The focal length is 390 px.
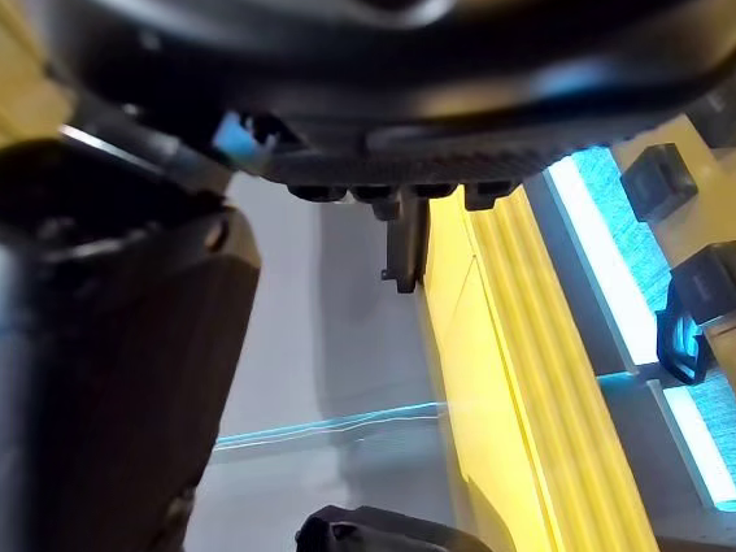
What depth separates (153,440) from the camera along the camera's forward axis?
6.1cm

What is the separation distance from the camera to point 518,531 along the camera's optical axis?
0.758 ft

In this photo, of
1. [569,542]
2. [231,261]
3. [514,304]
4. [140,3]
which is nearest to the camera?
[140,3]

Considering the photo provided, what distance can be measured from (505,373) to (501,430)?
47mm

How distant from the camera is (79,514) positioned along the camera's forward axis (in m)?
0.052

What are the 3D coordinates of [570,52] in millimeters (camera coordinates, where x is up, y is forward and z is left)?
(26, 46, -24)

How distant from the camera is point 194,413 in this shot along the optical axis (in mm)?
68

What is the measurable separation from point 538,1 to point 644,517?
22.6cm

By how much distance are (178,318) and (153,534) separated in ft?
0.138

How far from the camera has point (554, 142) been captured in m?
0.057

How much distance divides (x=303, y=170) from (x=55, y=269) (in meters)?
0.039

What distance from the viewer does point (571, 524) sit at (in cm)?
18.0

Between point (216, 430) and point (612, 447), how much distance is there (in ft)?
0.639

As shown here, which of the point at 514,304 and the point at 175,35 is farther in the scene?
the point at 514,304

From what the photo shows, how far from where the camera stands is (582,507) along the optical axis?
0.596 ft

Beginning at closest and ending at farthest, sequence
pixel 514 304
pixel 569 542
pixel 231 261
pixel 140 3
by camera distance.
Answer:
pixel 140 3, pixel 231 261, pixel 569 542, pixel 514 304

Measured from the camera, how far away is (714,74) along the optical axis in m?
0.048

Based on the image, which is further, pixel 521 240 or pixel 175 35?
pixel 521 240

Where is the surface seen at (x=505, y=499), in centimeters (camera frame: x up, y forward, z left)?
(-14.6, 25.2, -8.9)

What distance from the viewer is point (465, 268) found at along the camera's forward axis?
0.281 metres

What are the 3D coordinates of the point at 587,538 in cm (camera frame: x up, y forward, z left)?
(-12.1, 17.7, -10.1)

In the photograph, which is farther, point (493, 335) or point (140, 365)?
point (493, 335)

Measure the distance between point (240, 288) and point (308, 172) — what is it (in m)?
0.024
